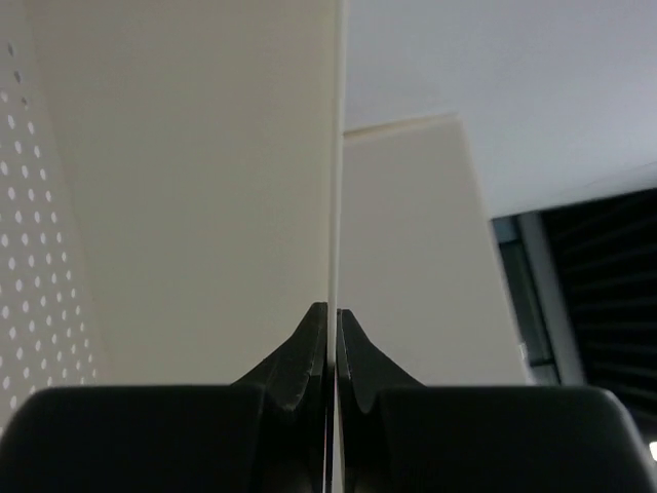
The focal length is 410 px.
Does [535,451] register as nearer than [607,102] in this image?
Yes

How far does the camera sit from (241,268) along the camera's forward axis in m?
0.181

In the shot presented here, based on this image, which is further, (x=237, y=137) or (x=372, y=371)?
(x=237, y=137)

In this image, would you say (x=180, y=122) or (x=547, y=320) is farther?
(x=547, y=320)

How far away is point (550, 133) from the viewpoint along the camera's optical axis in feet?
2.839

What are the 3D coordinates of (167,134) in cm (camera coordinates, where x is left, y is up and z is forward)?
(6.9, 4.8, 16.5)

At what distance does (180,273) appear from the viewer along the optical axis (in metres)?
0.187

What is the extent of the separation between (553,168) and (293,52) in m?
1.112

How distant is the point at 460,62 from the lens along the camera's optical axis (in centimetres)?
60.1

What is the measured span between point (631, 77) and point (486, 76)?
0.278m

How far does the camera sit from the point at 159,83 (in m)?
0.159

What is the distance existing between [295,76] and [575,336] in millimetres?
3355

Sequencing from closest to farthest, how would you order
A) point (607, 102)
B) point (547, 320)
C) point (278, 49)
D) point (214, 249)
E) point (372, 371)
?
1. point (372, 371)
2. point (278, 49)
3. point (214, 249)
4. point (607, 102)
5. point (547, 320)

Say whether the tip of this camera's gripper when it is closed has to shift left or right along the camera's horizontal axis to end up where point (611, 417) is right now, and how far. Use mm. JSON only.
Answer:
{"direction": "right", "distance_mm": 24}

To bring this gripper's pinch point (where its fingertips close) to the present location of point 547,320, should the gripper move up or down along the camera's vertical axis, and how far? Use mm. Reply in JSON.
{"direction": "down", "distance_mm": 496}

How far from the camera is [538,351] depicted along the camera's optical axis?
295.6 cm

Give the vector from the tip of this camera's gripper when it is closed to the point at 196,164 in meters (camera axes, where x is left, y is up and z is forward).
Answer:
(0.056, 0.058, 0.020)

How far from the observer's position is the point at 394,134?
2.403 feet

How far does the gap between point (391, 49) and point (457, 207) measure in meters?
0.266

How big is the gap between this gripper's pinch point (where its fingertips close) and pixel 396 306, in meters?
0.518

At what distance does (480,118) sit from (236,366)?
2.394 feet

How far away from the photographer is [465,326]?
620 mm

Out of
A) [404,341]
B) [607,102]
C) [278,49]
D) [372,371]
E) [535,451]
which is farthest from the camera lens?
[607,102]

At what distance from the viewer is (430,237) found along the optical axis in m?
0.669

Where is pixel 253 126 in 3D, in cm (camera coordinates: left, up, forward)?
(3.3, 5.0, 16.1)

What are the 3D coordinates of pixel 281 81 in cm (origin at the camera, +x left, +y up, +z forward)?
(2.1, 6.5, 15.5)

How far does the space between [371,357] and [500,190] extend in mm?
1223
